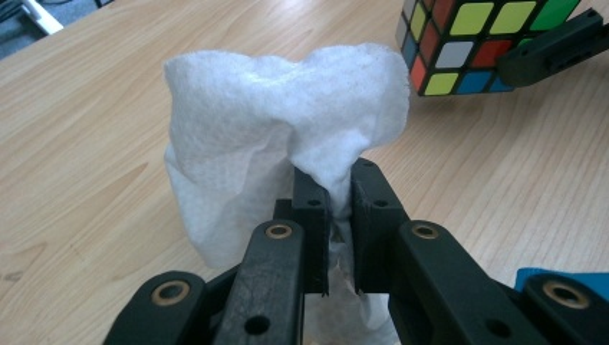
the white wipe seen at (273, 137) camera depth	9 cm
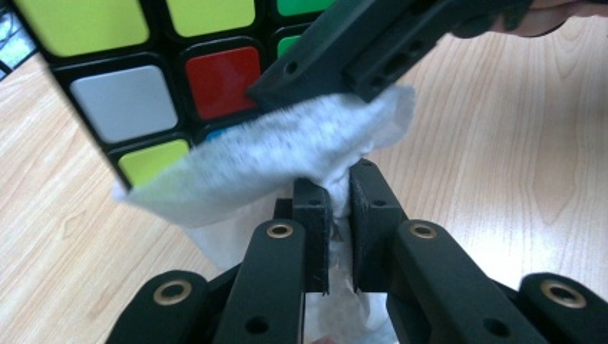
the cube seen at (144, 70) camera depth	6 cm
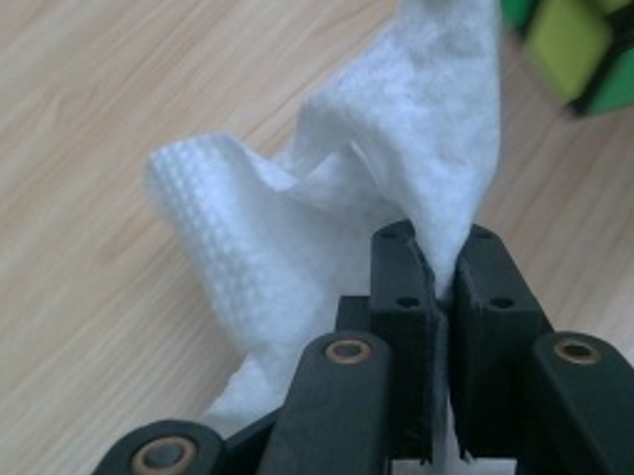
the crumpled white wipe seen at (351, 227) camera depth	11 cm
